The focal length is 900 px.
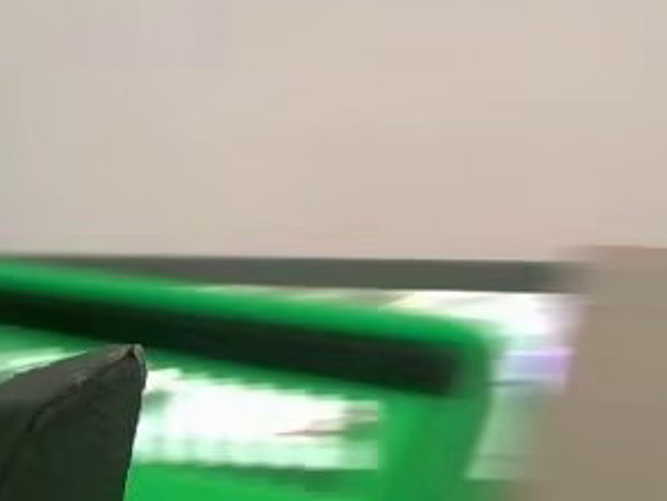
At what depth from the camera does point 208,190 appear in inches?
31.42

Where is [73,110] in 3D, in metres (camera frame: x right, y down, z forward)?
(-0.224, -0.120, 0.802)

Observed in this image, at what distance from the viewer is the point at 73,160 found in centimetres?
81.4

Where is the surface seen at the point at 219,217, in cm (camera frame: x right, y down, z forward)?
(-9.9, -2.8, 80.3)

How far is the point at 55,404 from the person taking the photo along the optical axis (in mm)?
76

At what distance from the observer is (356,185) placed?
77.4cm

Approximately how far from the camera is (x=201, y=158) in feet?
2.593

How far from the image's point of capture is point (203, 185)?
797mm

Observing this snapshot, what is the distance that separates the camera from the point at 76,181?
0.819m

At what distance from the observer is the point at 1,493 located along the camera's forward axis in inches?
2.53

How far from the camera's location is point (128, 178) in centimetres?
80.8

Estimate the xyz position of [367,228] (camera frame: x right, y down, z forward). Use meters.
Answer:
(0.030, -0.018, 0.782)
